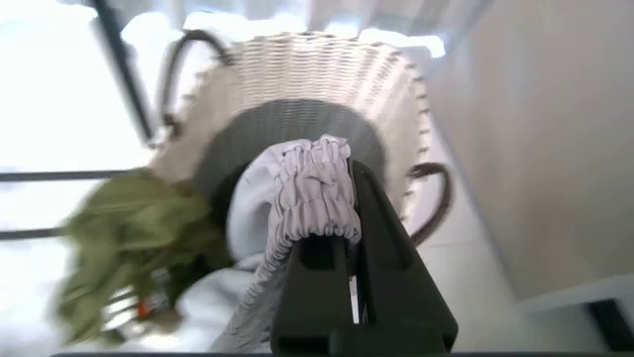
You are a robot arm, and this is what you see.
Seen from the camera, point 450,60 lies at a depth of 106.3 cm.
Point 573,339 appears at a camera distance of 82.7 cm.
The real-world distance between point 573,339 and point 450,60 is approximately 87.1 cm.
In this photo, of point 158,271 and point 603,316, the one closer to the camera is point 158,271.
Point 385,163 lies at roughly 59.9 cm from the camera.
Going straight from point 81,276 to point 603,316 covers 112.5 cm.
